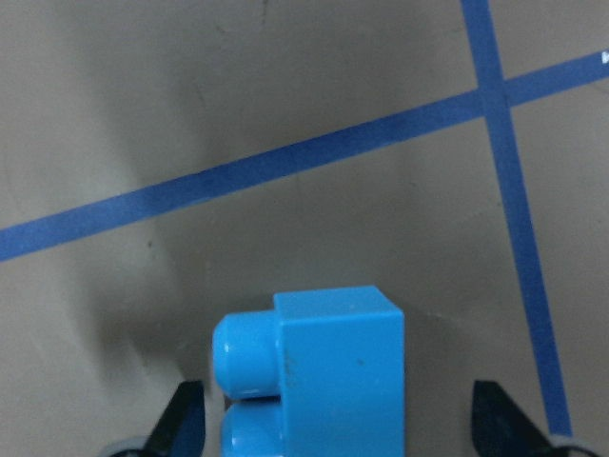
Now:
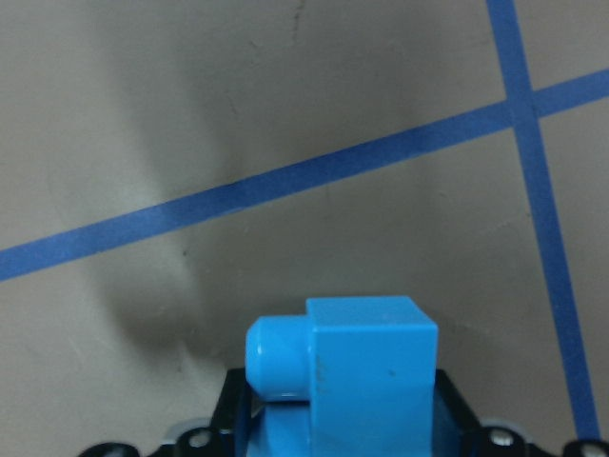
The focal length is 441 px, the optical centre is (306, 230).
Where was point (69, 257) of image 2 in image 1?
[29, 249]
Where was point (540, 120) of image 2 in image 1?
[512, 109]
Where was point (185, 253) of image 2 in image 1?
[150, 245]
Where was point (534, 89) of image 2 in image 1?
[505, 77]
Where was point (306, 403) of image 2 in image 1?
[277, 398]
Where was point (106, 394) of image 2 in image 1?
[69, 391]
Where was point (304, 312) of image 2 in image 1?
[272, 307]
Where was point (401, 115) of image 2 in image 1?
[372, 103]
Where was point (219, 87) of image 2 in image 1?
[184, 72]
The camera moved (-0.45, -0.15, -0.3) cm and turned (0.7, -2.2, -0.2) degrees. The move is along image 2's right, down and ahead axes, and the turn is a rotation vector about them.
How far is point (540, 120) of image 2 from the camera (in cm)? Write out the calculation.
Match in image 1: (512, 109)
Lens distortion: small
Corrected for the turn = (512, 109) rotated by (-0.7, 2.2, 0.2) degrees = (533, 113)
Parallax in x = 533 - 540 = -7 px, too small to triangulate
Depth ~ 16.1 cm
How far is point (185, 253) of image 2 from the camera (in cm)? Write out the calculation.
Match in image 1: (150, 245)
Lens distortion: small
Corrected for the turn = (150, 245) rotated by (-0.7, 2.2, 0.2) degrees = (169, 250)
Parallax in x = 169 - 185 = -16 px
Pixels from centre = 169 - 306 = -137 px
Depth = (focal length * move right - pixels from centre * move ahead) / parallax = (441 * (-0.45) - (-137) * (-0.3)) / (-16) = (-198.45 - 41.1) / (-16) = -239.55 / (-16) = 15.0 cm
